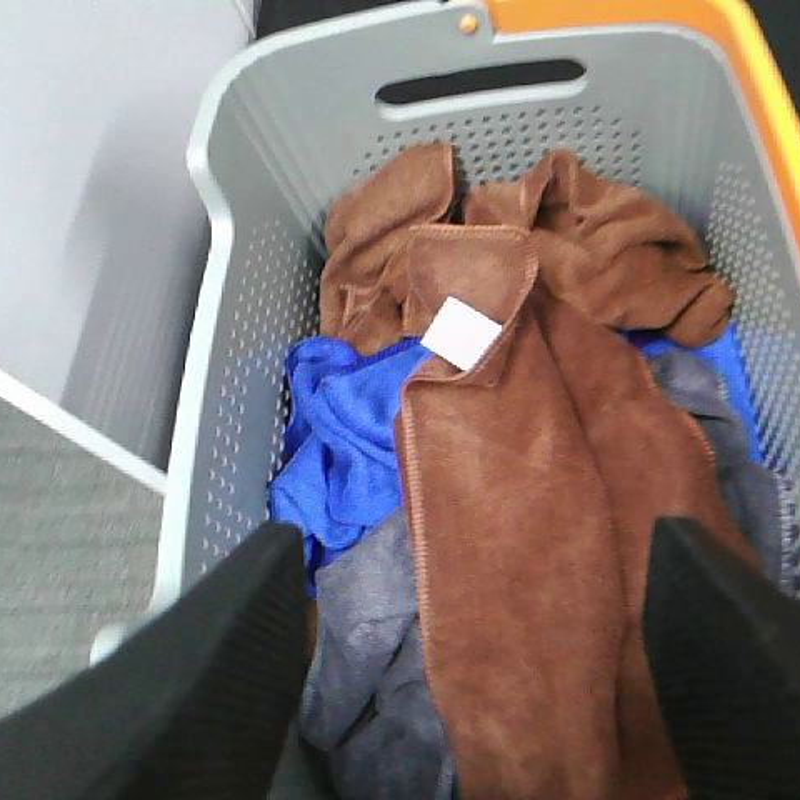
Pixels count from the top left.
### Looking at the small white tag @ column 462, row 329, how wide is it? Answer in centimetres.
3.2 cm

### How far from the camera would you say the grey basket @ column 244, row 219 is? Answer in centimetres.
41.6 cm

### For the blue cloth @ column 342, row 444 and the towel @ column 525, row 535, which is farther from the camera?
The blue cloth

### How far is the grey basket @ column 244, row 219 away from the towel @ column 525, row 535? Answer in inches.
8.3 in

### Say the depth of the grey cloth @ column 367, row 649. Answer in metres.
0.375 m

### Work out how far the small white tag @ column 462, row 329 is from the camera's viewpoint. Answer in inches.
15.0 in

